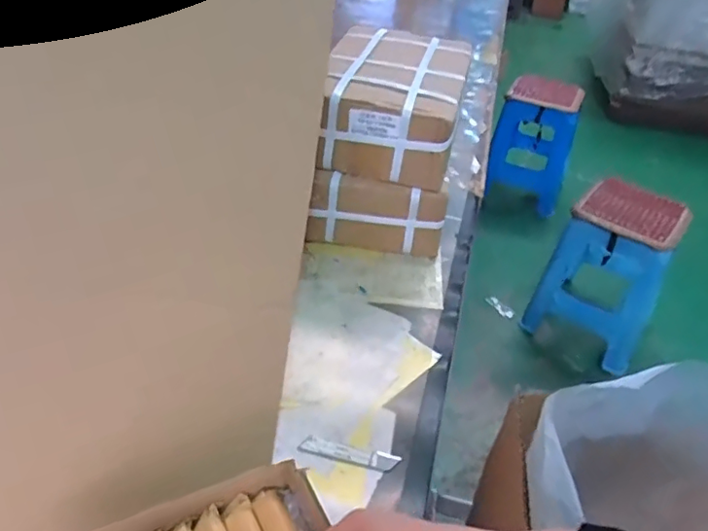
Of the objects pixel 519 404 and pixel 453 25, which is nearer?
pixel 519 404

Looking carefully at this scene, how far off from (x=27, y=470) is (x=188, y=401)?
0.139 meters

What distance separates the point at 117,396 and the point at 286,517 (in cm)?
21.7

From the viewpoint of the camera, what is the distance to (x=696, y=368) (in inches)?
17.32

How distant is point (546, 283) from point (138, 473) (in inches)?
57.80

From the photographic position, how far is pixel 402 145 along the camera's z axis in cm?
78.3

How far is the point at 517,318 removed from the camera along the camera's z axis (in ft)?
6.009

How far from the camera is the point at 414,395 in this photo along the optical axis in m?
0.680

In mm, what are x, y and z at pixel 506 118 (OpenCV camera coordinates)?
(617, -597, 2349)

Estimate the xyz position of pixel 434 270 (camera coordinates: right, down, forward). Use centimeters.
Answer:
(11.8, 0.8, 85.4)

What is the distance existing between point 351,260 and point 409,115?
9.08 inches

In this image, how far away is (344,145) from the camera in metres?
0.805

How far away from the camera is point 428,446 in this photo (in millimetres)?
628

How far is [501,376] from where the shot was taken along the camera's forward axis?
1.786 metres

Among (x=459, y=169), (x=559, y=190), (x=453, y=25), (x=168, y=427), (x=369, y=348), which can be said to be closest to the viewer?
(x=168, y=427)

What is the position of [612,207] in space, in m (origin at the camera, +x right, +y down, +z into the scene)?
(0.739, -0.166, 1.659)

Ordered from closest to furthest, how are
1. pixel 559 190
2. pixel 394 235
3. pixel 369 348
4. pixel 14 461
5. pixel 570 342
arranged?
pixel 14 461 → pixel 369 348 → pixel 394 235 → pixel 570 342 → pixel 559 190

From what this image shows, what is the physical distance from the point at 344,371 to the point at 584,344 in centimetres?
122.9

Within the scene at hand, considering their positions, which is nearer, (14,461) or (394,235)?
(14,461)

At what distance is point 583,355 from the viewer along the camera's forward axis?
1713mm

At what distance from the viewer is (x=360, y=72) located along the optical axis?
829 mm

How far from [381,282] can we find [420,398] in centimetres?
20.9

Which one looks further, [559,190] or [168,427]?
[559,190]
